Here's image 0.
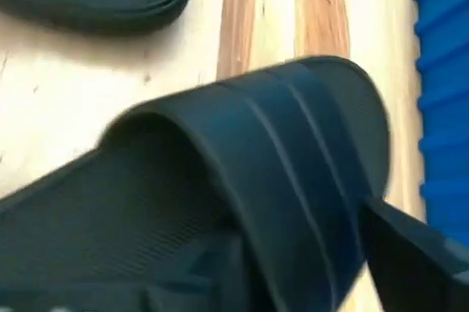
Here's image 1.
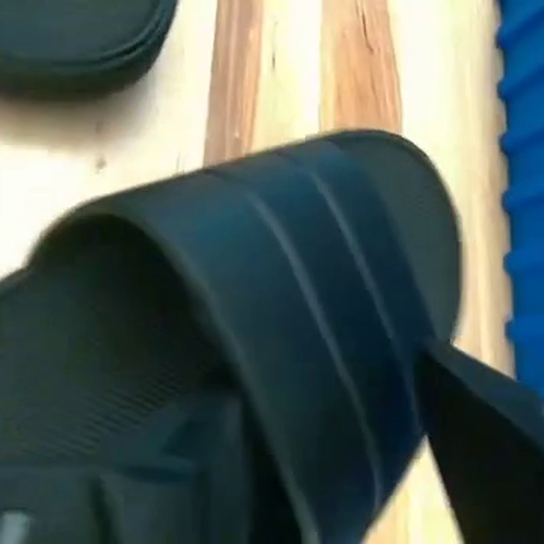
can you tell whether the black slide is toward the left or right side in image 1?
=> left
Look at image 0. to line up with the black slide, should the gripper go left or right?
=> left
